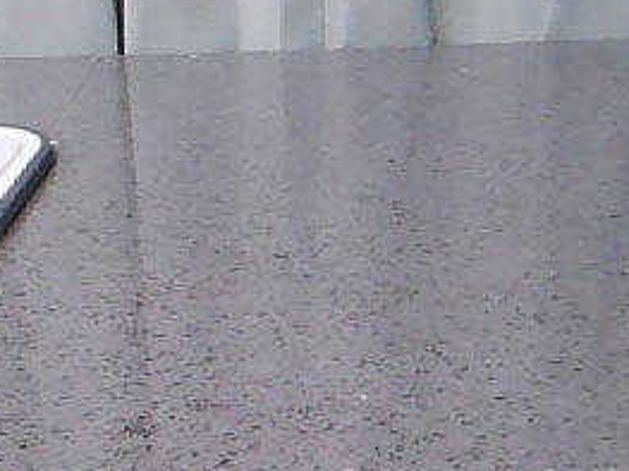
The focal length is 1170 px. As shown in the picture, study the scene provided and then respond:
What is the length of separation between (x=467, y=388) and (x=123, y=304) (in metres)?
0.124

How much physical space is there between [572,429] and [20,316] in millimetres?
184

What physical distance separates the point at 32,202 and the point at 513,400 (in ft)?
0.816

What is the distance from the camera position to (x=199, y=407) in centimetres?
33.7

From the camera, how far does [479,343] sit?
376mm

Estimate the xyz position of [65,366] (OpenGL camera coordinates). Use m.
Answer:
(-0.077, -0.041, -0.361)

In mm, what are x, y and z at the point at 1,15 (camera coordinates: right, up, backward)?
(-208, 147, -776)

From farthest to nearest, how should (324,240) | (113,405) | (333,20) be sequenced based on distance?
(333,20), (324,240), (113,405)

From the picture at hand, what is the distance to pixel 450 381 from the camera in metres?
0.353

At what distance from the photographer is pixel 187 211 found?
1.619 feet

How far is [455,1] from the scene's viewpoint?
0.771 metres

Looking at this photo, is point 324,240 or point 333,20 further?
point 333,20

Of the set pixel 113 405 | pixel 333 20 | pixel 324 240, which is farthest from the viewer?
pixel 333 20

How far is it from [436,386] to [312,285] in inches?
3.19

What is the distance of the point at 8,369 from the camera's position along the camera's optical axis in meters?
0.359

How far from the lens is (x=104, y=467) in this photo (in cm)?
30.7

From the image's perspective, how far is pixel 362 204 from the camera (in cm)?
49.8

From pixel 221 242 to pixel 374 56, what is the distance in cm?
31.8

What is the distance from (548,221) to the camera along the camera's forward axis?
0.478m

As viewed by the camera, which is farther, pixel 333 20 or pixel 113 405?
pixel 333 20

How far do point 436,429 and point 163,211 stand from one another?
202mm

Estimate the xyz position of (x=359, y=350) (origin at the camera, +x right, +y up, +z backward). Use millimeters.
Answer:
(14, -36, -372)
